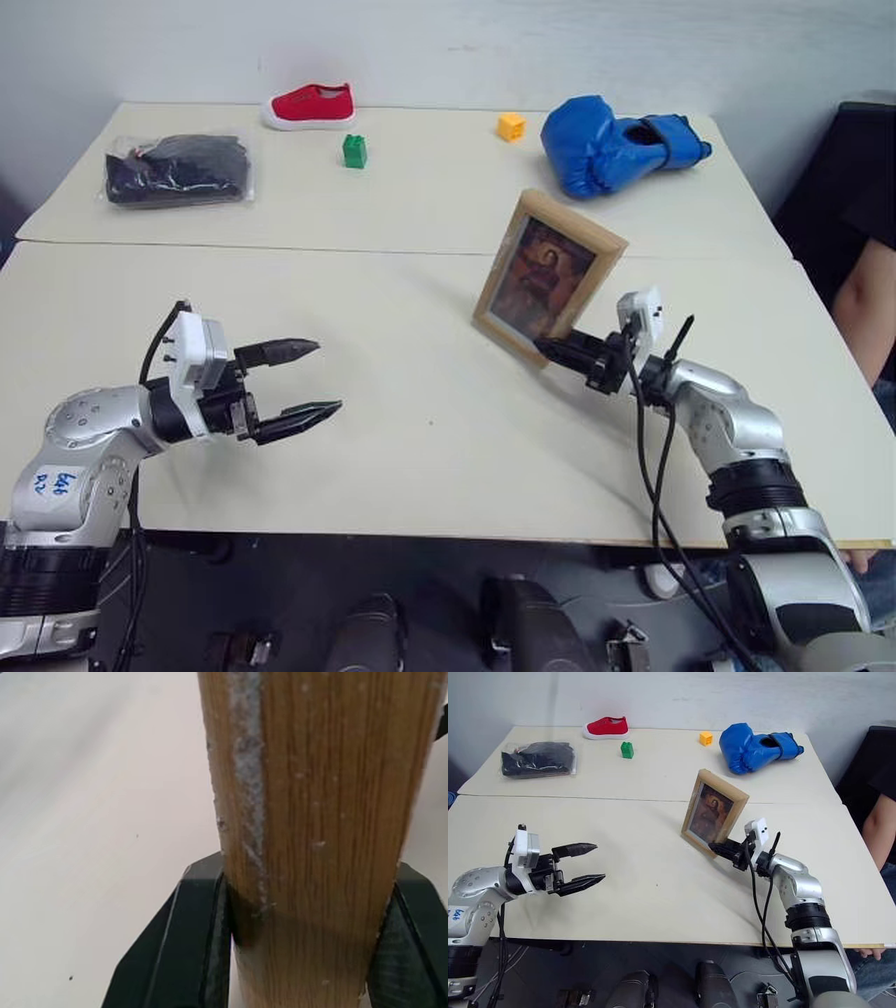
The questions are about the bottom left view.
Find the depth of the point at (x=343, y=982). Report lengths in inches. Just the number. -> 3.3
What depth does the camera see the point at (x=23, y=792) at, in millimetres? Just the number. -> 281
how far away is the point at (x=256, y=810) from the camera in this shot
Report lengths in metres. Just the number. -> 0.061
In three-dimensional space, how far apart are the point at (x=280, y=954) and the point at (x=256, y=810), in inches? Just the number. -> 1.2
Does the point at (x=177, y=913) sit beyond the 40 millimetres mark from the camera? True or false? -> True.
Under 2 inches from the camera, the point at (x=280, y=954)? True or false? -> False.
